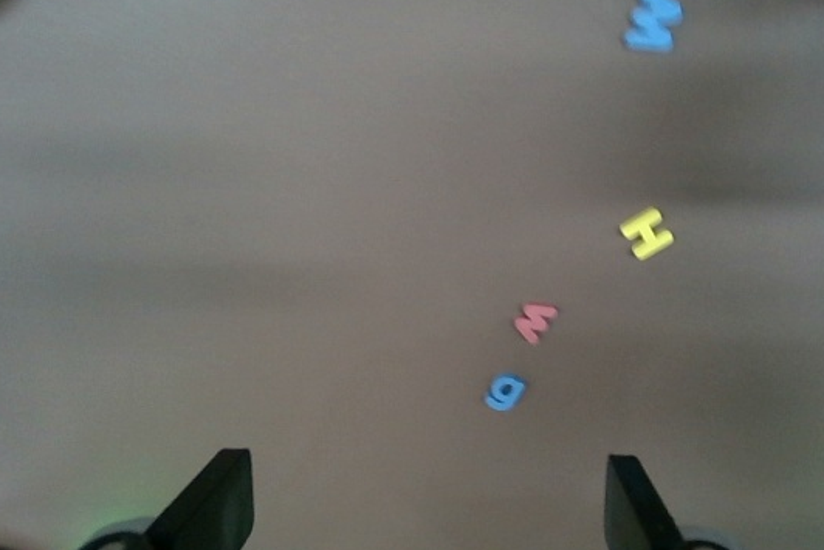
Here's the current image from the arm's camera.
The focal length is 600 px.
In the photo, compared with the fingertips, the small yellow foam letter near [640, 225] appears higher.
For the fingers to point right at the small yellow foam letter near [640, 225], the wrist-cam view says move up.
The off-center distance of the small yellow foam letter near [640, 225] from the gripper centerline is 14.4cm to the right.
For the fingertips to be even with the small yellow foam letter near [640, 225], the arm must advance 30.9cm.
